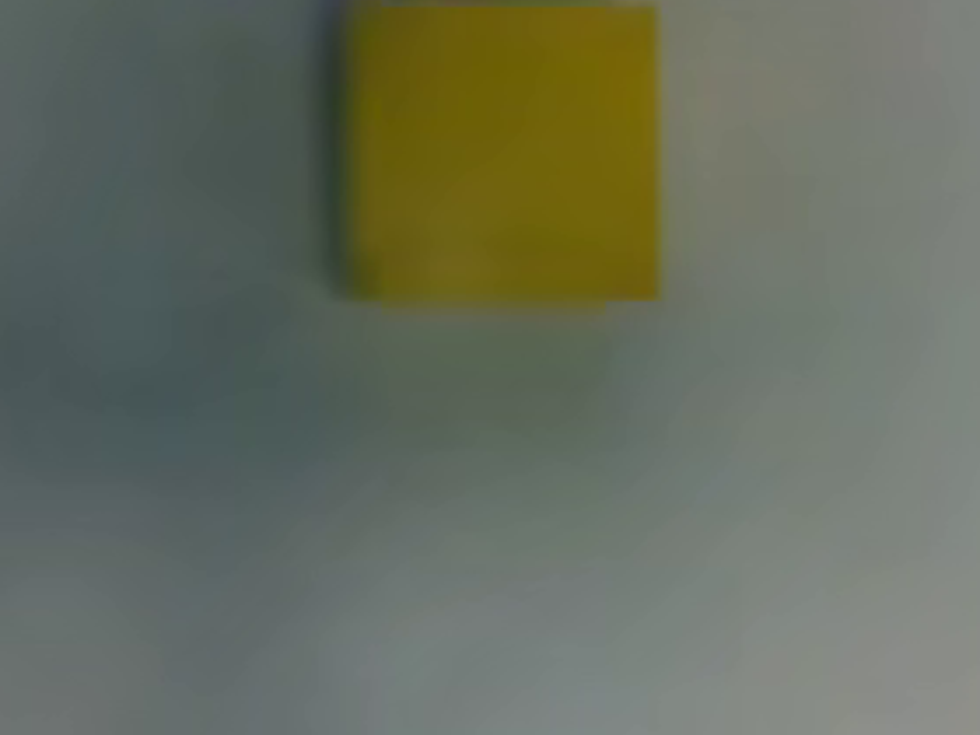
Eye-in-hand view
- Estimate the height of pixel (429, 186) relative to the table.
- Approximately 35 millimetres
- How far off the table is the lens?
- Approximately 320 millimetres
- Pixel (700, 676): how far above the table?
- Approximately 0 millimetres
